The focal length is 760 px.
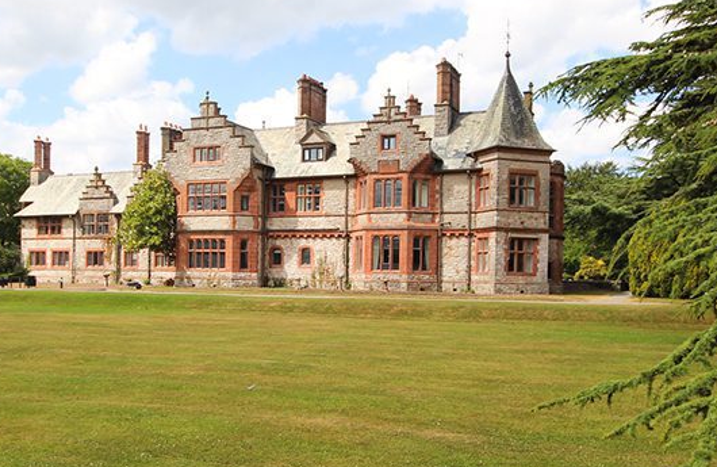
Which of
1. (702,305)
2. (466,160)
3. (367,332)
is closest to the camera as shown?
(702,305)

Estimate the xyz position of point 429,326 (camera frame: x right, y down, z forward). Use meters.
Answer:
(2.73, 3.78, 30.36)

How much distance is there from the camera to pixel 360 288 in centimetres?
4927

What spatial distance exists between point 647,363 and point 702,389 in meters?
16.1

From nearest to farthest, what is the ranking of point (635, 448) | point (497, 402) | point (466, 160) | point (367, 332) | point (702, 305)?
point (702, 305)
point (635, 448)
point (497, 402)
point (367, 332)
point (466, 160)

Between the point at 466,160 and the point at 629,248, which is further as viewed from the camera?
the point at 466,160

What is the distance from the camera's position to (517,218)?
150ft

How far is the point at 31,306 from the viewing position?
1546 inches

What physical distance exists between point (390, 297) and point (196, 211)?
2025 centimetres

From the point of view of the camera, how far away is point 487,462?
10251 mm

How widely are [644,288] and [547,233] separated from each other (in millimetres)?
37394

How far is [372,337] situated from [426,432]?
13768 millimetres

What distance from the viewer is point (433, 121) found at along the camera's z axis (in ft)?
166

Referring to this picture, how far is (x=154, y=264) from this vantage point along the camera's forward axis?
2236 inches

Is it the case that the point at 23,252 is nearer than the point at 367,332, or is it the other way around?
the point at 367,332

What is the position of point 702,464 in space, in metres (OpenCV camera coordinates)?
(1.90, 1.30, 4.31)

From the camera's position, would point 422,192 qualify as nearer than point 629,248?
No

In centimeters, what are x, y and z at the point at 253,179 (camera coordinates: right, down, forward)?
(-754, -372, 5317)

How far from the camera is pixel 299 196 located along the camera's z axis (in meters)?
53.2

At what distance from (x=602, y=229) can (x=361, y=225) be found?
2020 centimetres

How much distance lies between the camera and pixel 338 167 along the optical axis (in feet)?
171

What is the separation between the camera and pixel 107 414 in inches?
492

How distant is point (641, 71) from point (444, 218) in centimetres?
3711
